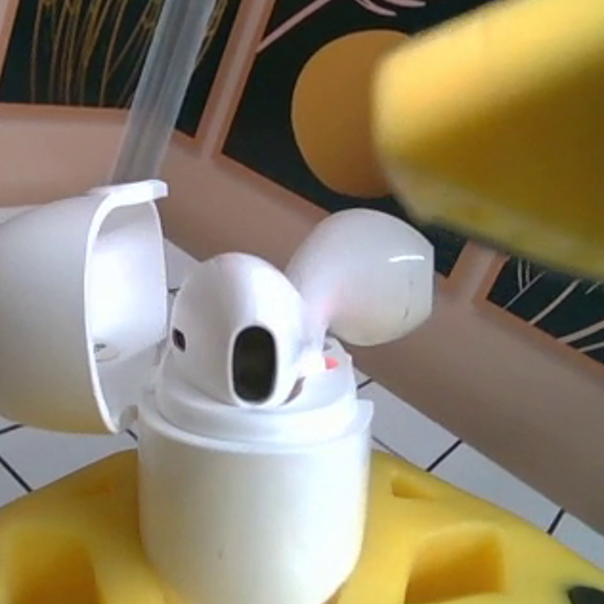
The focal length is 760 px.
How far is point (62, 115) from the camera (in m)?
0.85
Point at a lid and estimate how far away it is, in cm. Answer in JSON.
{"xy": [62, 289], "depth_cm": 7.5}
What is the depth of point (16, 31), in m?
0.75
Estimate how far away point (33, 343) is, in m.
0.08
